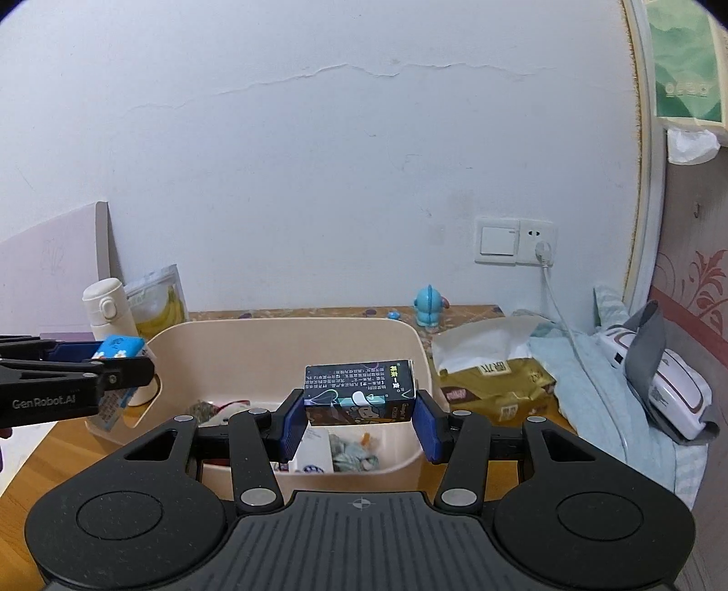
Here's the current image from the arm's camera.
Q: Looking at this photo, what's the depth of point 529,442?
A: I'd say 3.0 inches.
Q: Report the depth difference of point 509,113 with respect to point 535,391.
A: Close to 6.5 inches.
Q: How far away does point 105,441 sit from the point where this was shot?
A: Estimated at 7.7 inches.
Q: Tell me how far into the scene point 562,288 sits, measured from the camera.
A: Roughly 24.6 inches.
Q: what depth is point 394,54 at
A: The depth is 17.7 inches.
Q: Tell me how far into the scene point 305,214 sits, measured from the camera.
A: Roughly 23.2 inches from the viewpoint.
Q: what's the real distance point 535,391 to point 394,54
A: roughly 22.0 inches
Q: How far would I have to move to get from point 562,288 to point 529,442 in a straight line?
A: Best guess: 26.5 inches.
